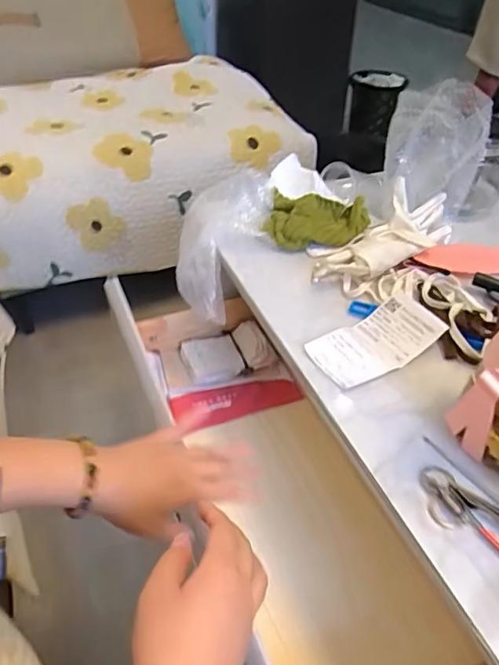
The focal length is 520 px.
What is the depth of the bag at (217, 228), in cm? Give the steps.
Edges: (258, 170), (200, 317)
Physical size ≈ 22.1 cm
Size in the image = √((258 − 200)² + (317 − 170)²) = 158 px
Distance = focal length × physical size ÷ size in the image = 520 × 22.1 ÷ 158 = 72.7 cm
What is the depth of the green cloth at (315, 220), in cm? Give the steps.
Edges: (266, 218), (367, 227)
Physical size ≈ 14.6 cm
Size in the image = √((367 − 266)² + (227 − 218)²) = 101 px
Distance = focal length × physical size ÷ size in the image = 520 × 14.6 ÷ 101 = 75.2 cm
